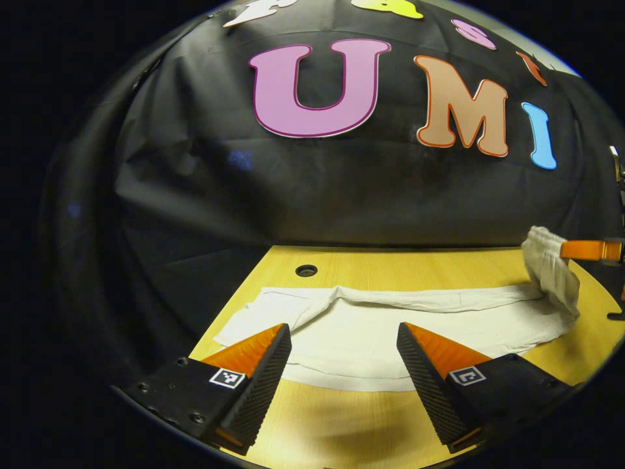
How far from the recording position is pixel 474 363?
0.06m

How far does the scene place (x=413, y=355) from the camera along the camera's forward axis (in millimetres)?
86

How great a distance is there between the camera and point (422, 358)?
76mm

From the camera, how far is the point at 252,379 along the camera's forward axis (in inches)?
2.66

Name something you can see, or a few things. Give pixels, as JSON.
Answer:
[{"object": "table", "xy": [344, 429]}, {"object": "trousers", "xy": [421, 320]}]

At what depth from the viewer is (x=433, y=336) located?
0.10 metres

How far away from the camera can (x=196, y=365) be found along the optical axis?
0.07m

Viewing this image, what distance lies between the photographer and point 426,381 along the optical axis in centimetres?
6.2

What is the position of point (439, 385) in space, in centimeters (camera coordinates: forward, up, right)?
(5.0, -7.0, 4.8)

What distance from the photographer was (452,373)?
0.05m

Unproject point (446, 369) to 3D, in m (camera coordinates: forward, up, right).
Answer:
(0.060, -0.070, 0.057)
